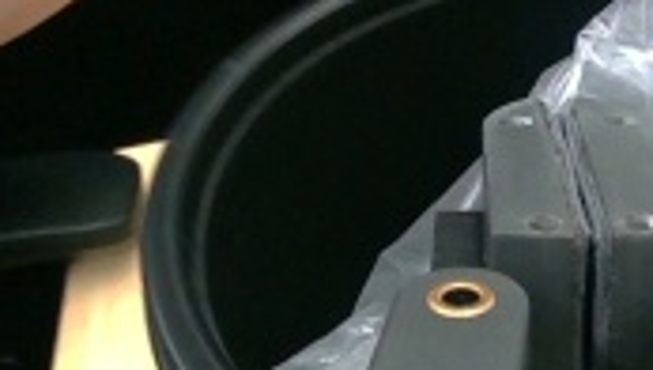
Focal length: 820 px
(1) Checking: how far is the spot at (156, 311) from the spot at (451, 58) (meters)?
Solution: About 0.15 m apart.
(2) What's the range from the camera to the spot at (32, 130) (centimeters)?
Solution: Depth: 151 cm.
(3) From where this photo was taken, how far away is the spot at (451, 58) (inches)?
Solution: That's 12 in.
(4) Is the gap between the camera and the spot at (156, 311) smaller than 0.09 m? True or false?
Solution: false
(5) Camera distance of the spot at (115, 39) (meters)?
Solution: The depth is 1.42 m.
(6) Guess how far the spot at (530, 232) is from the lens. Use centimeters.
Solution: The camera is 8 cm from the spot at (530, 232).
